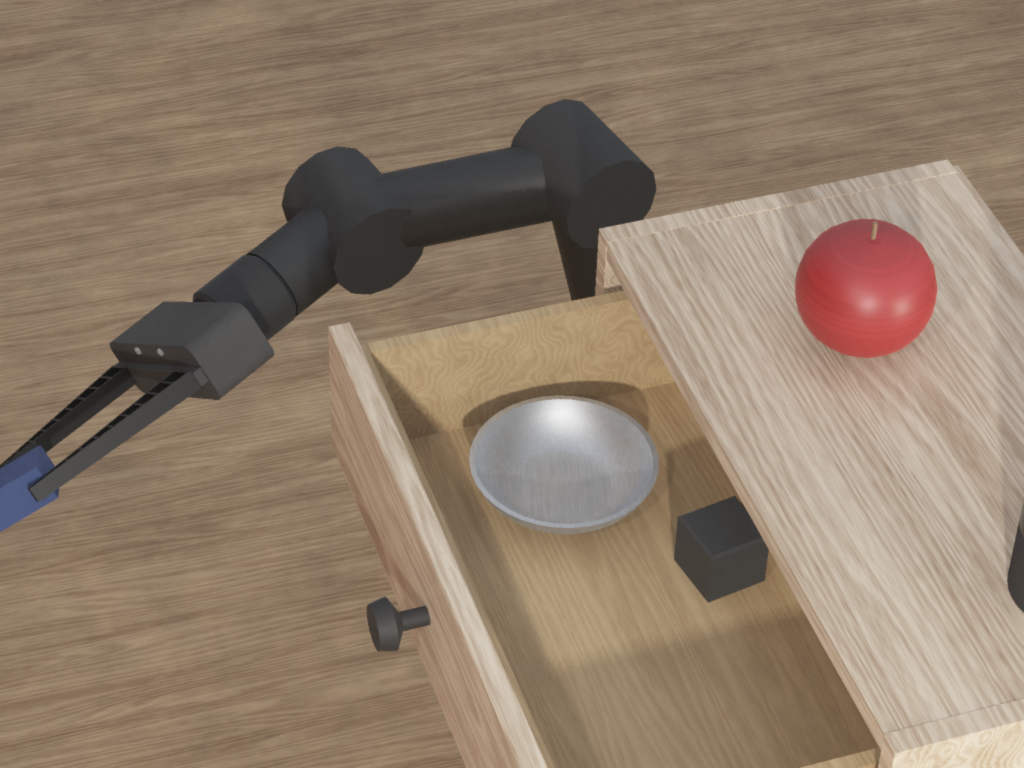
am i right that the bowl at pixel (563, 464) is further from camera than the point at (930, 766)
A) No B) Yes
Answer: B) Yes
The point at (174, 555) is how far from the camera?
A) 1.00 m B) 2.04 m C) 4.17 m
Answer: B) 2.04 m
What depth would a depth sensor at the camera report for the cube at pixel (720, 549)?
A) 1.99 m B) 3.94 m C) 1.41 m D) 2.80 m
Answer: C) 1.41 m
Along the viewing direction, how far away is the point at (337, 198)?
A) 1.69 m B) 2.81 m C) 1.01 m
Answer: A) 1.69 m
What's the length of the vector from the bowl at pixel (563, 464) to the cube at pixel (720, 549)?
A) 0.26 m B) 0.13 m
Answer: B) 0.13 m
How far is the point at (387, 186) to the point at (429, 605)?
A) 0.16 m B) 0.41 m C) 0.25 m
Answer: B) 0.41 m
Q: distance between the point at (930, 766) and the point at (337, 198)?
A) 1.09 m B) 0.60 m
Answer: B) 0.60 m
